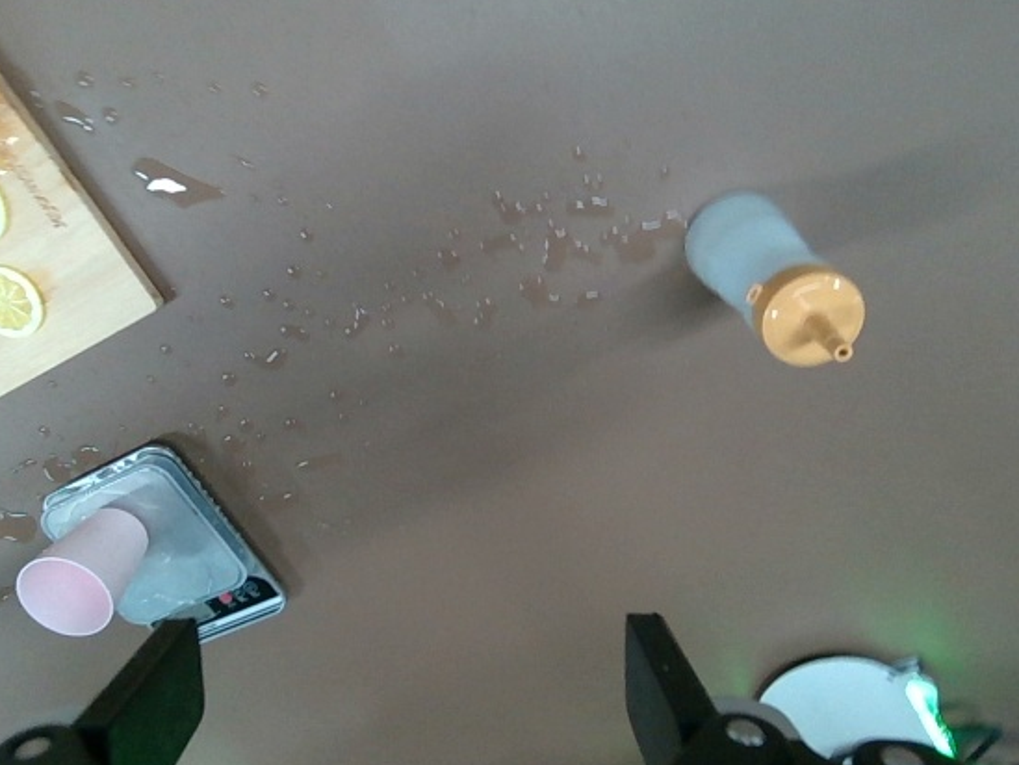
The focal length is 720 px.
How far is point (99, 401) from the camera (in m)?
0.62
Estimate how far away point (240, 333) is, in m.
0.58
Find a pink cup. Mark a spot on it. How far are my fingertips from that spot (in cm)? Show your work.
Where the fingertips would meet: at (415, 624), depth ~ 16.4 cm
Pink cup: at (73, 587), depth ~ 54.4 cm
Forward = object depth - fingertip depth = 54.4 - 16.4 = 38.0 cm
Right of the fingertips ~ -28.6 cm
Down from the fingertips ~ 11.2 cm
Distance = sqrt(forward**2 + right**2 + down**2) = sqrt(38.0**2 + (-28.6)**2 + 11.2**2) = 48.9 cm
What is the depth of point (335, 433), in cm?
61.7
